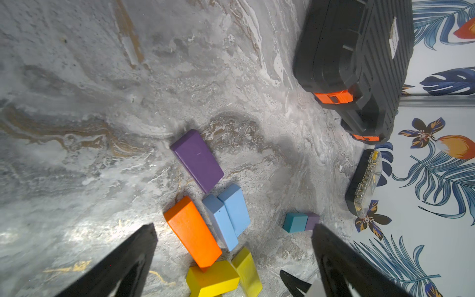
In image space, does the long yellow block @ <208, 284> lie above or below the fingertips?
In the picture, the long yellow block @ <208, 284> is below the fingertips.
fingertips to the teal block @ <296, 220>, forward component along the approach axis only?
0.152 m in the pointing direction.
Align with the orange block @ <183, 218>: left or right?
Going by the photo, left.
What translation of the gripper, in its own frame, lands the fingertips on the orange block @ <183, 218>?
The fingertips will meet the orange block @ <183, 218> after a gripper-frame move of 0.050 m left, 0.052 m down and 0.054 m forward.
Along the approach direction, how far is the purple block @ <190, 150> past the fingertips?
0.076 m more.
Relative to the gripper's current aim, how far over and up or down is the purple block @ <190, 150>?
Move 0.042 m left and 0.009 m up.
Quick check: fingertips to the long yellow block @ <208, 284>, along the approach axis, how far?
Close to 0.035 m.
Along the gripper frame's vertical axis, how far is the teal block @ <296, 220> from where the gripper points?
In the gripper's own frame, the vertical correction needed to align with the teal block @ <296, 220> is 0.176 m down.
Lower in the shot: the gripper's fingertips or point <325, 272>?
In the shot, point <325, 272> appears lower than the gripper's fingertips.
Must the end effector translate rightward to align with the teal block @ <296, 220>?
Yes
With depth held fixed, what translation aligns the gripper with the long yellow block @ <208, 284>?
0.028 m left and 0.128 m down, then it's aligned.
